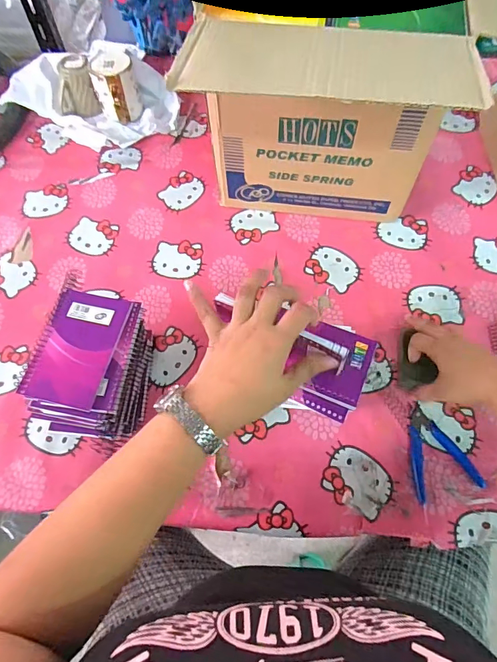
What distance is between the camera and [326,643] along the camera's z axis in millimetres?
245

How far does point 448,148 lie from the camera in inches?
28.98

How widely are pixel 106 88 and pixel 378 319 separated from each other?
62.7 centimetres

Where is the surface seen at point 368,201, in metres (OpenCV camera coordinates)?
(0.189, -0.204, 0.646)

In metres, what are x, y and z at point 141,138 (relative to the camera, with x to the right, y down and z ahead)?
(-0.202, -0.363, 0.776)

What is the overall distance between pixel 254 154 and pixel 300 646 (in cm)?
57.0

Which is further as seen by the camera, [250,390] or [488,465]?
[488,465]

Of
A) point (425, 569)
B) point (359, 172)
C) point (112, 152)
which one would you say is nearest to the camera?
point (425, 569)

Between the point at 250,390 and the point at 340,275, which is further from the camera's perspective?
the point at 340,275

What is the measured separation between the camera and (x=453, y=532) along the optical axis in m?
0.484

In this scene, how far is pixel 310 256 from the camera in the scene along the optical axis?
66.1 centimetres

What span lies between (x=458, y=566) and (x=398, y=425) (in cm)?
19.0

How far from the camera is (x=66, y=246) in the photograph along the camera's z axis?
0.679 meters

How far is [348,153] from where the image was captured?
0.572m

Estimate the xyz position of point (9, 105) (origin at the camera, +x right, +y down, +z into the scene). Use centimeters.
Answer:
(-47.5, -44.8, 81.6)

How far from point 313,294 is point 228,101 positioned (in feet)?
0.946

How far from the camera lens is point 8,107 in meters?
0.816

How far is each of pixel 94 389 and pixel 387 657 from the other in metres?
0.338

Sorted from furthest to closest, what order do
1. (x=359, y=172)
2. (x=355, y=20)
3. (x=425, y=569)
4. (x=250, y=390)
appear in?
(x=359, y=172) → (x=425, y=569) → (x=355, y=20) → (x=250, y=390)

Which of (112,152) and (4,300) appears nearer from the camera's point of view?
(4,300)

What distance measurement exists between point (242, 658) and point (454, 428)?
1.359 ft

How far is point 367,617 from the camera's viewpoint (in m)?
0.264

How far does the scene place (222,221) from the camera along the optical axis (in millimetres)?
698
